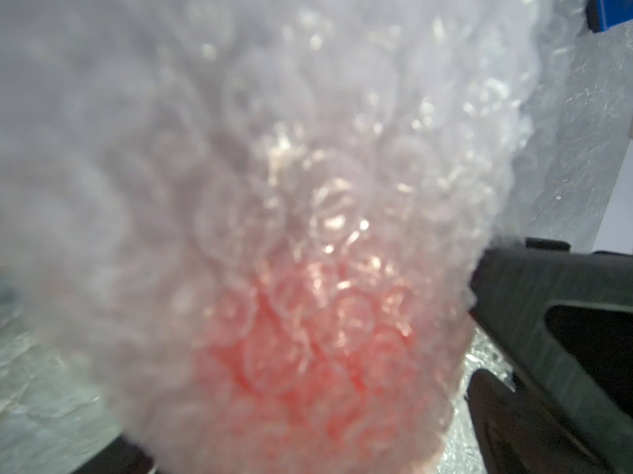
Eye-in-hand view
| which nearer the point at (63, 425) or the point at (495, 414) | the point at (495, 414) |
| camera-to-point at (86, 397) distance | 120mm |
| camera depth of the point at (62, 431) | 120mm |
| greater camera distance (the point at (476, 412), the point at (577, 140)) | the point at (577, 140) |
| camera-to-point at (36, 378) distance | 110mm |
| range the point at (62, 431) to the point at (86, 397) | 16mm |
